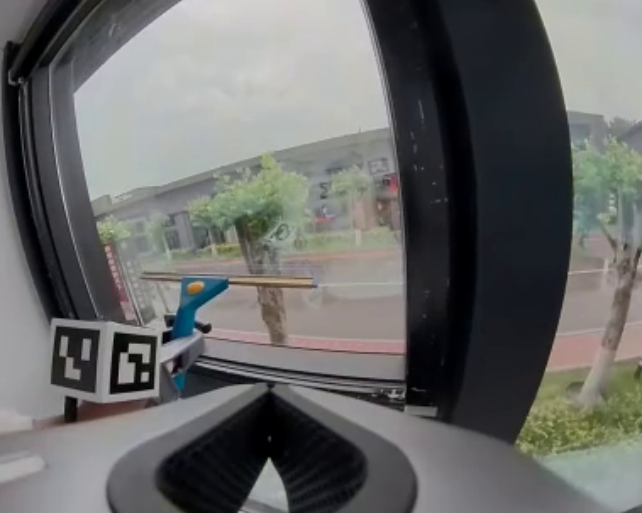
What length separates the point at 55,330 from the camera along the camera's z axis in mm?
146

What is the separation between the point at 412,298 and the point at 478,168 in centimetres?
12.0

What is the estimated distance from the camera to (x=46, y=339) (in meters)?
0.429

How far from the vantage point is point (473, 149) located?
15.7 centimetres

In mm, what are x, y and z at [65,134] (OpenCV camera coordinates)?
(-653, -334, 429)

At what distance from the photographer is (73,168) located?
1.518ft

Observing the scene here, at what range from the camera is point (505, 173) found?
0.503 feet

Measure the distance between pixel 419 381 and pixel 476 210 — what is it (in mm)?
177

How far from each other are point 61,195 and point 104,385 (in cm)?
63.6

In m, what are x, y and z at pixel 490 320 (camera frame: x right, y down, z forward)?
(0.131, 0.048, 0.181)

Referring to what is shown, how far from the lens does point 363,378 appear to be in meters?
0.302

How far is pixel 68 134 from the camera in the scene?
1.431 ft

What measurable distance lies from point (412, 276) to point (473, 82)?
15.5 centimetres

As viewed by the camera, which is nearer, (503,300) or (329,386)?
(503,300)

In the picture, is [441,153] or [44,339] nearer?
[441,153]

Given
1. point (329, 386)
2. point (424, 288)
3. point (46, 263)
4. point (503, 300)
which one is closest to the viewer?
point (503, 300)

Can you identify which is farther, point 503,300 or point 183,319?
point 183,319

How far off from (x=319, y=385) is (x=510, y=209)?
0.269m

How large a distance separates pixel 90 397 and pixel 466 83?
0.357 m

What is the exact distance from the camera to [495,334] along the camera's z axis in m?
0.182

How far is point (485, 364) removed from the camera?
0.191 meters

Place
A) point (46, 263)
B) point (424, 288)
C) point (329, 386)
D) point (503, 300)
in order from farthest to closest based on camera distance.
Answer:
point (46, 263) → point (329, 386) → point (424, 288) → point (503, 300)

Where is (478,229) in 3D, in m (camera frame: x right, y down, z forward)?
(0.110, -0.019, 0.169)
